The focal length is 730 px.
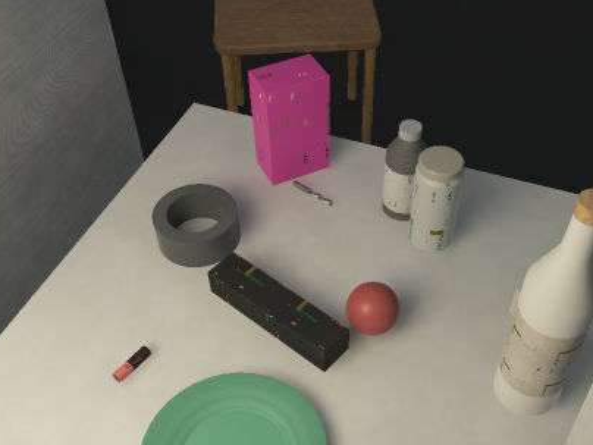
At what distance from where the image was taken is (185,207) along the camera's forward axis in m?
1.030

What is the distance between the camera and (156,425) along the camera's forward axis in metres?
0.800

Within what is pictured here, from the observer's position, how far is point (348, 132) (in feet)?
7.827

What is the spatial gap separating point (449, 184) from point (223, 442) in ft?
1.349

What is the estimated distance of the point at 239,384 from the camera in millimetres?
836

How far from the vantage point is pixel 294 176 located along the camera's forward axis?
43.31 inches

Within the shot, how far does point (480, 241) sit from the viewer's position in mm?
1000

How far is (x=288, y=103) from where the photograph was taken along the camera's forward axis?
1005mm

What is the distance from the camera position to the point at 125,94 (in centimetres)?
130.6

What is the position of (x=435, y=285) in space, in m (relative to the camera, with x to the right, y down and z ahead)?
(0.183, 0.083, 0.946)

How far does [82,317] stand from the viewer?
930mm

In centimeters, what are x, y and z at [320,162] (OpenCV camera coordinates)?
(3.7, -9.0, 110.4)

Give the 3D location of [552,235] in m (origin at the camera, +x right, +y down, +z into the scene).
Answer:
(0.360, 0.018, 1.003)
